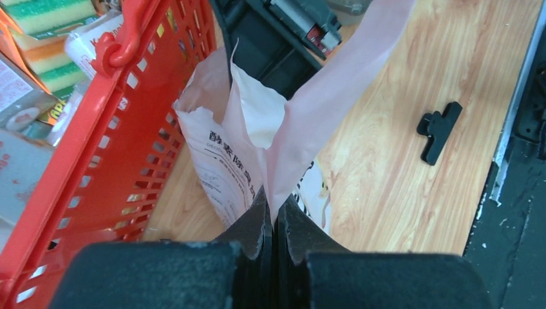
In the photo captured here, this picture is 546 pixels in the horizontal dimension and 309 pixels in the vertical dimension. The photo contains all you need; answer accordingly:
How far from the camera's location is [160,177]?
351mm

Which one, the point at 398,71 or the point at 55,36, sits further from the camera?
the point at 398,71

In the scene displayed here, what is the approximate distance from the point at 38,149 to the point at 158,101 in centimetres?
12.3

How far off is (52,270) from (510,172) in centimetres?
53.2

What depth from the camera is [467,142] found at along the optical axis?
15.80 inches

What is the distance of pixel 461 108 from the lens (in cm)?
40.3

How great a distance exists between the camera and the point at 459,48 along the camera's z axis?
0.423 m

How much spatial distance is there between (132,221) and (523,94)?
0.567 metres

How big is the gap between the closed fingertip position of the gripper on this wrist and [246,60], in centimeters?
8.4

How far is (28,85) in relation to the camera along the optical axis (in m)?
0.292

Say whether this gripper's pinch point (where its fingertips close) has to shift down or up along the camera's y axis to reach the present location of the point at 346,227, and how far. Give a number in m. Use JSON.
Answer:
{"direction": "down", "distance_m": 0.079}

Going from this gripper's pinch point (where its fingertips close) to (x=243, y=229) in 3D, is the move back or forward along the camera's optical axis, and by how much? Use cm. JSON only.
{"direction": "back", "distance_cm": 6.0}

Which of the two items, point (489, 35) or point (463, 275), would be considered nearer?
point (463, 275)

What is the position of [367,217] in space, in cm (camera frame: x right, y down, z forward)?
(12.3, 8.4, 38.4)

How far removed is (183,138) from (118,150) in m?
0.170

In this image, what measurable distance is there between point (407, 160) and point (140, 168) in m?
0.345

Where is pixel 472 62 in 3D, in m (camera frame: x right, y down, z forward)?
(0.297, -0.145, 0.420)

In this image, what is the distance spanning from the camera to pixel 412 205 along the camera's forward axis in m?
0.387

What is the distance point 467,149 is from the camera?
400 mm

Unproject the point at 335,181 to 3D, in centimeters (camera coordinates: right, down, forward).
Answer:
(8.1, 3.4, 39.1)

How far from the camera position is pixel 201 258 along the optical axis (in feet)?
0.108

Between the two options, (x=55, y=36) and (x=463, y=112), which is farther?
(x=463, y=112)

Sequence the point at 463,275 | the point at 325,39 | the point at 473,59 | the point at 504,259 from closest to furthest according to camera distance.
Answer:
the point at 463,275 < the point at 325,39 < the point at 504,259 < the point at 473,59

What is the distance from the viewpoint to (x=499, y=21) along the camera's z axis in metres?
0.431

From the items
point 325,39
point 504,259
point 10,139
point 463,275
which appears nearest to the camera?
point 463,275

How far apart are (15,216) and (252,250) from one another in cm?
29.6

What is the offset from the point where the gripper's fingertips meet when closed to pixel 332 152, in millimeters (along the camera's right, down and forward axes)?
(79, -25, 248)
